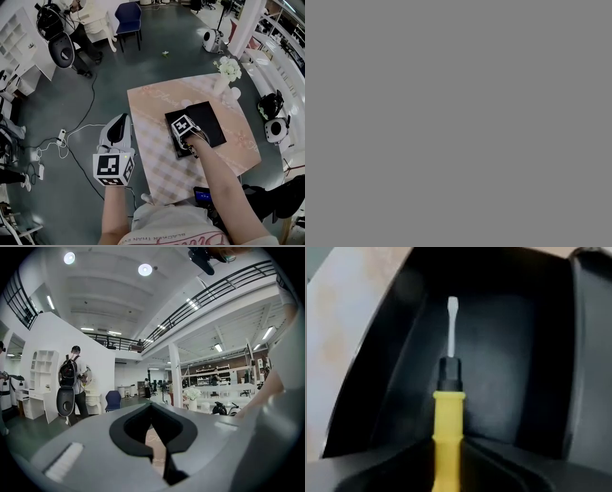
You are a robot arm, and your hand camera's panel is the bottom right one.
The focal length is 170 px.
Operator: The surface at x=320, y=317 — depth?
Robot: 17.3 centimetres.
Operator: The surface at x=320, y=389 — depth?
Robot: 15.1 centimetres.
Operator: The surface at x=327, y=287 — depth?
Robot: 18.2 centimetres.
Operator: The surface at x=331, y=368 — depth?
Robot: 15.7 centimetres.
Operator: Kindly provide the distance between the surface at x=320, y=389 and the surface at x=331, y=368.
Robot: 2.5 centimetres.
